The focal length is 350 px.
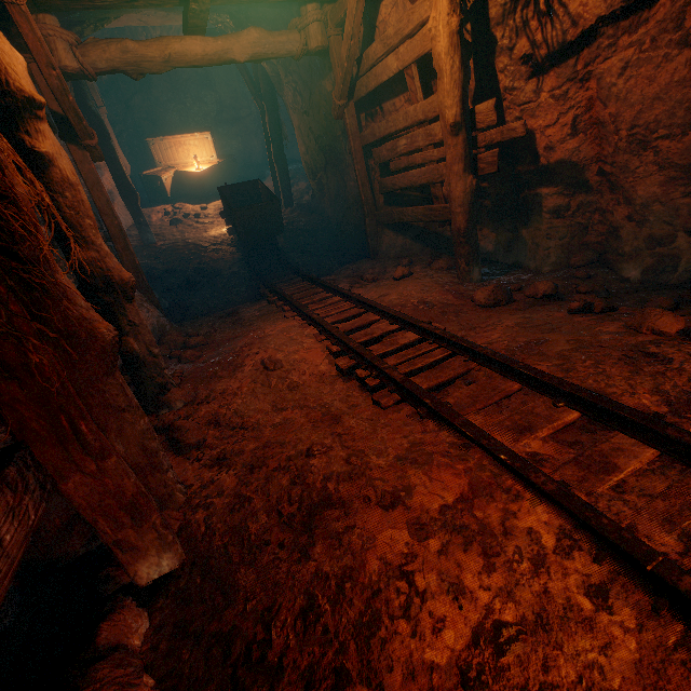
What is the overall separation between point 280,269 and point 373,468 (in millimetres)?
6642

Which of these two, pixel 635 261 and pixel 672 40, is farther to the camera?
pixel 635 261

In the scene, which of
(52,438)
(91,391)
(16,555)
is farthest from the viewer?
(91,391)

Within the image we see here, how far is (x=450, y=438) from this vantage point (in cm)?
204

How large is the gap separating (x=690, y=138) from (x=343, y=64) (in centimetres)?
455

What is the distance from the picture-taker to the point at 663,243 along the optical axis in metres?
3.48

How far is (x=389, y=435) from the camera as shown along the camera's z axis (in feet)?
7.16

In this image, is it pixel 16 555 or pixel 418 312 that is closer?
pixel 16 555

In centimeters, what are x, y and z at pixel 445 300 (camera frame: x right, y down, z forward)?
(122, -55, 423)

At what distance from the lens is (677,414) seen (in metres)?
1.93

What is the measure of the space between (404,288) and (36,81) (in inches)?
211

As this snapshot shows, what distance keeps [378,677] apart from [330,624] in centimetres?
23

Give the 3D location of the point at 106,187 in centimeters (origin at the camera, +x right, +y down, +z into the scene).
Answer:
(-689, -456, 995)

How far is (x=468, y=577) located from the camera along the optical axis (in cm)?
133

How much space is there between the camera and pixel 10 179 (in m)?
1.34

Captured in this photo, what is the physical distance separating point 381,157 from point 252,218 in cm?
303

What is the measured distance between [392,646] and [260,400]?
2.23 metres

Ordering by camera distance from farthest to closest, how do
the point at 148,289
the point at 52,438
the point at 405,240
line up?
the point at 405,240 > the point at 148,289 > the point at 52,438

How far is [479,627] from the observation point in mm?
1199

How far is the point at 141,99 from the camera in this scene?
11609 millimetres

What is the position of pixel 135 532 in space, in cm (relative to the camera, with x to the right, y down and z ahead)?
(-102, 91, 167)

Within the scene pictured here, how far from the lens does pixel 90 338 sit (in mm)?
1693

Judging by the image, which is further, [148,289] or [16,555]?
[148,289]
